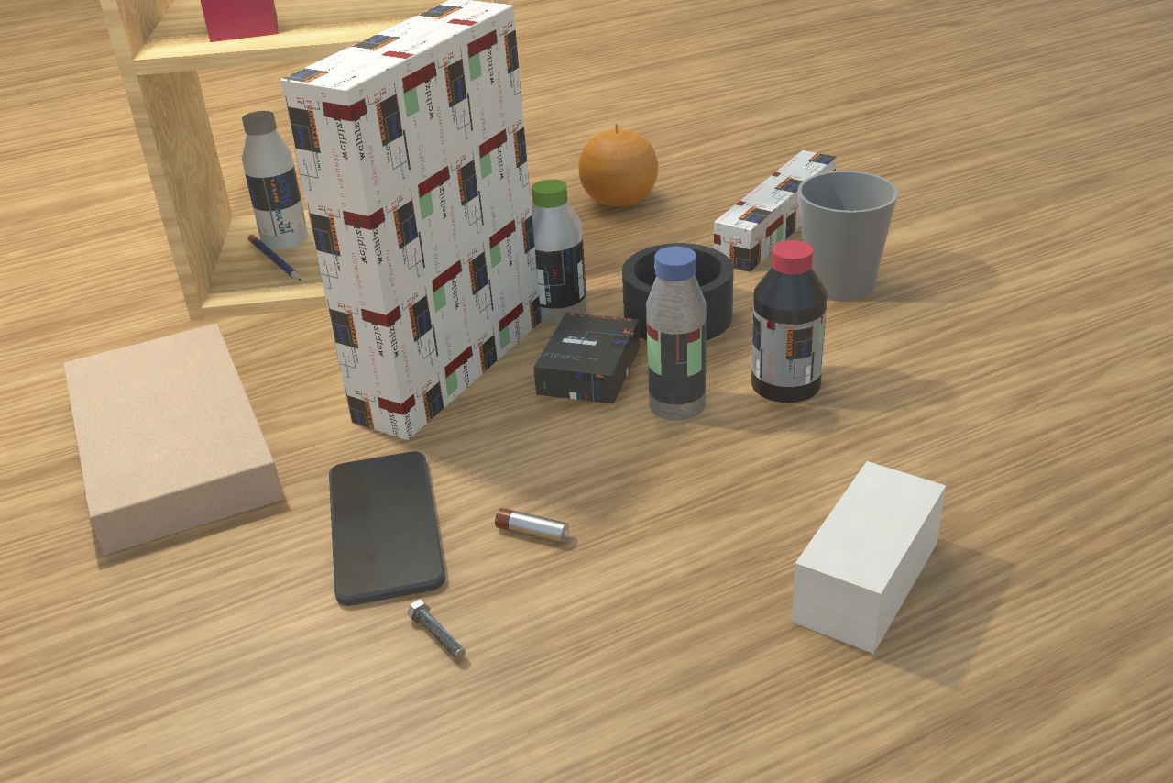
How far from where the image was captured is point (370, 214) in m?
0.791

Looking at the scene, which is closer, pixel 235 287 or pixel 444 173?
pixel 444 173

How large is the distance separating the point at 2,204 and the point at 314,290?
48.6 centimetres

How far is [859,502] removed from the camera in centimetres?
73.1

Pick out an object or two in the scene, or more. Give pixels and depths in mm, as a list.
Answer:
- cup (847, 232): 986 mm

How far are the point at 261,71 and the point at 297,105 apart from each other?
38.24 inches

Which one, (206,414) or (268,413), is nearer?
(206,414)

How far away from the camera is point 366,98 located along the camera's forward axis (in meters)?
0.758

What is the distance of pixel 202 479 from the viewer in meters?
0.811

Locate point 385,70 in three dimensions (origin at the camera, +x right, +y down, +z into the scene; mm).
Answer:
(-133, -212, 769)

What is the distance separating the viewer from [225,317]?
107.2cm

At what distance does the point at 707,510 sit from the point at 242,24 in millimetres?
556

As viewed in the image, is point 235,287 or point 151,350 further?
point 235,287

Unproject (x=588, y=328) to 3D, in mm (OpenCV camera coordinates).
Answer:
(2, -52, 965)

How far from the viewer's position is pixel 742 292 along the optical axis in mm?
1059

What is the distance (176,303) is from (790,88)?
814 mm

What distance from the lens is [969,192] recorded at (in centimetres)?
120.4

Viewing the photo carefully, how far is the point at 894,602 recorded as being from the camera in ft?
2.308
